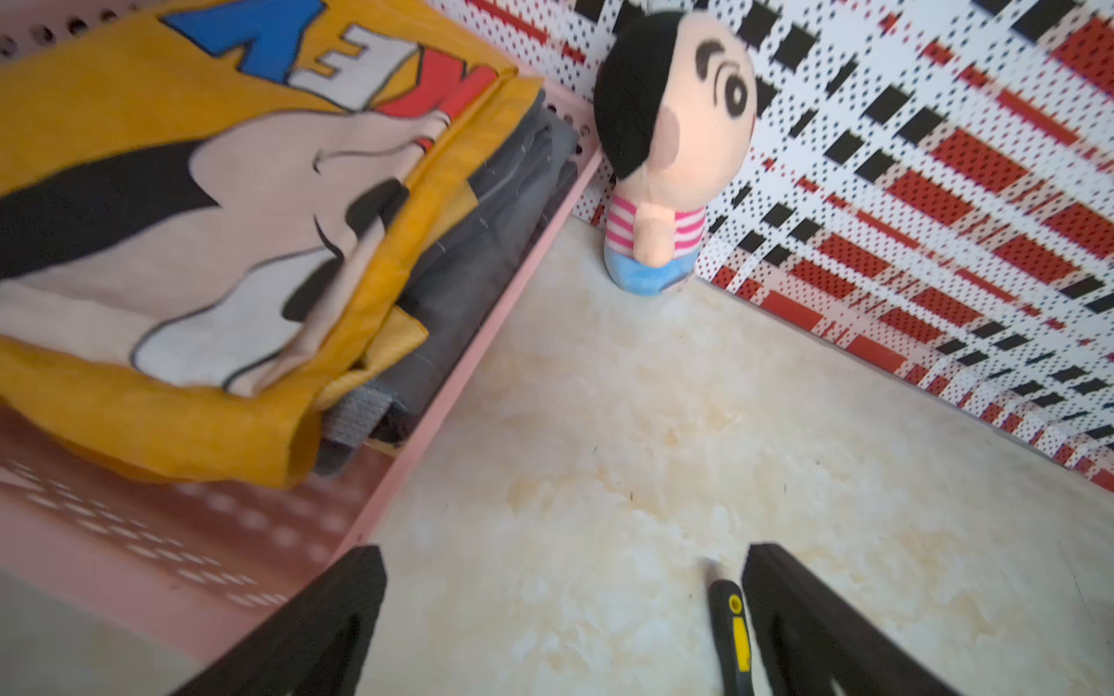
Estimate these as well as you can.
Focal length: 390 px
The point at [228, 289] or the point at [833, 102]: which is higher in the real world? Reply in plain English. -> The point at [833, 102] is higher.
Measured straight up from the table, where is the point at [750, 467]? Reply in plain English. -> Its height is 0 mm.
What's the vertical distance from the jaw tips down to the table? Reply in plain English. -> The drop is 120 mm.
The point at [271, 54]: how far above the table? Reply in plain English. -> It's 85 mm up.
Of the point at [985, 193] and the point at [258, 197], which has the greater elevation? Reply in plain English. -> It's the point at [985, 193].
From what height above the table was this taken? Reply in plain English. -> The camera is at 220 mm.
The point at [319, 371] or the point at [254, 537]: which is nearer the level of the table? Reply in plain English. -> The point at [254, 537] is lower.
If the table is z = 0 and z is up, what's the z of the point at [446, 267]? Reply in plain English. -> Its height is 59 mm.
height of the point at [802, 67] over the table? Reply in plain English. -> Its height is 160 mm.
